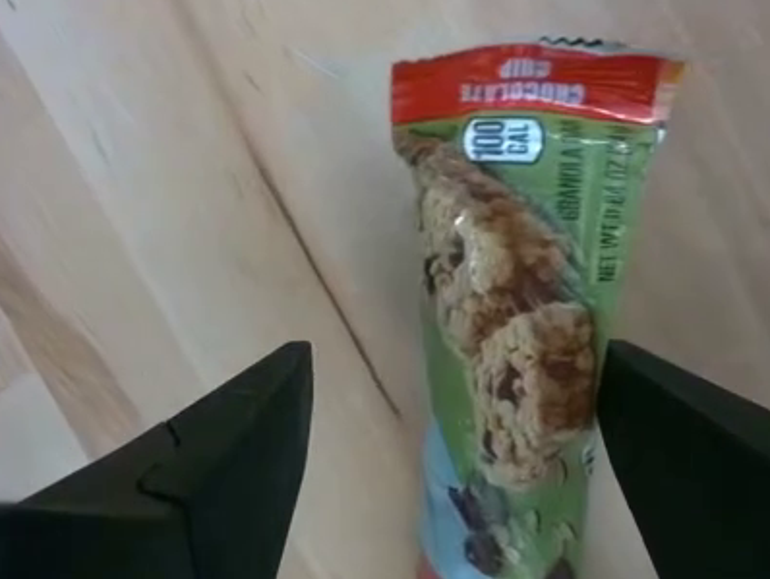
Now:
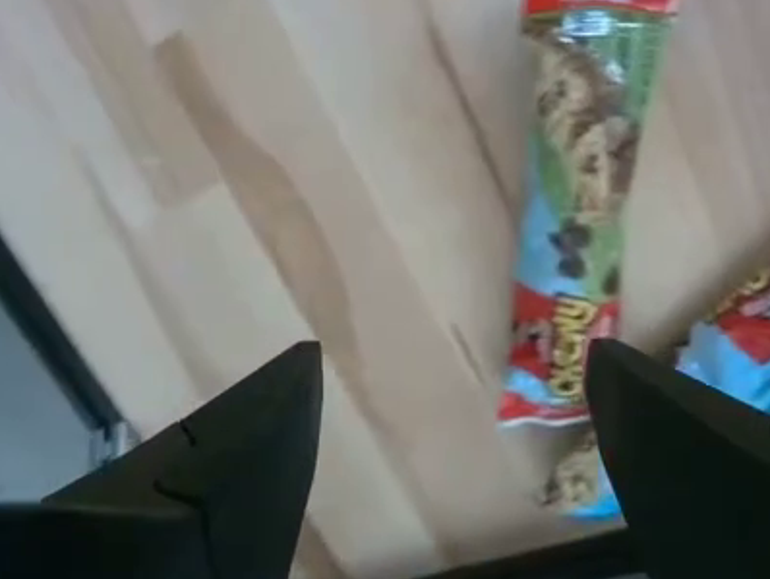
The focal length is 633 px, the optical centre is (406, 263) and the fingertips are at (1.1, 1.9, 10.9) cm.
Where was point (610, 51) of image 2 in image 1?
[543, 187]
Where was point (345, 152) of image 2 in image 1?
[172, 331]
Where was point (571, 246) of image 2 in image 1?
[480, 520]
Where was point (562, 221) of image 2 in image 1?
[464, 476]
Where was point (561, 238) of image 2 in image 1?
[465, 503]
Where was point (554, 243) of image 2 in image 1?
[458, 506]
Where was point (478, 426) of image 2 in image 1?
out of view
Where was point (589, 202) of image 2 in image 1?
[508, 447]
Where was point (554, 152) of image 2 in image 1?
[450, 353]
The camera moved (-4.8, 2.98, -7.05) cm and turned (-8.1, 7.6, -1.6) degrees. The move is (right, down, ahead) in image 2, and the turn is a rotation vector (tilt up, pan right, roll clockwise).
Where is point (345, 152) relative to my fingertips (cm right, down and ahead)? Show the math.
Match in image 1: (172, 331)
Lens distortion: small
Without the rotation = (172, 331) rotated by (8.1, -7.6, 1.6) degrees = (72, 234)
Shift in x = 72 - 345 = -273 px
Pixels from centre = 72 - 406 = -334 px
Depth = (focal length * move right - pixels from centre * move ahead) / shift = (633 * (-4.8) - (-334) * (-7.05)) / (-273) = (-3038.4 - 2354.7) / (-273) = -5393.1 / (-273) = 19.8 cm
Right of the camera = (x - centre x) * depth / focal length = (345 - 406) * 19.8 / 633 = -1.9 cm
Down from the camera = (y - centre y) * depth / focal length = (152 - 263) * 19.8 / 633 = -3.5 cm
Offset = (right, down, depth) - fingertips = (-1.9, -3.5, 19.8) - (1.1, 1.9, 10.9) = (-3.0, -5.4, 8.9) cm
Between the fingers? no
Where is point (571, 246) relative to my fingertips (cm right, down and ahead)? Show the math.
Match in image 1: (480, 520)
Lens distortion: small
Without the rotation = (480, 520) rotated by (8.1, -7.6, 1.6) degrees = (389, 420)
Shift in x = 389 - 571 = -182 px
Pixels from centre = 389 - 406 = -17 px
Depth = (focal length * move right - pixels from centre * move ahead) / shift = (633 * (-4.8) - (-17) * (-7.05)) / (-182) = (-3038.4 - 119.85) / (-182) = -3158.25 / (-182) = 17.4 cm
Right of the camera = (x - centre x) * depth / focal length = (571 - 406) * 17.4 / 633 = 4.5 cm
Down from the camera = (y - centre y) * depth / focal length = (246 - 263) * 17.4 / 633 = -0.5 cm
Offset = (right, down, depth) - fingertips = (4.5, -0.5, 17.4) - (1.1, 1.9, 10.9) = (3.4, -2.4, 6.5) cm
Between the fingers? no
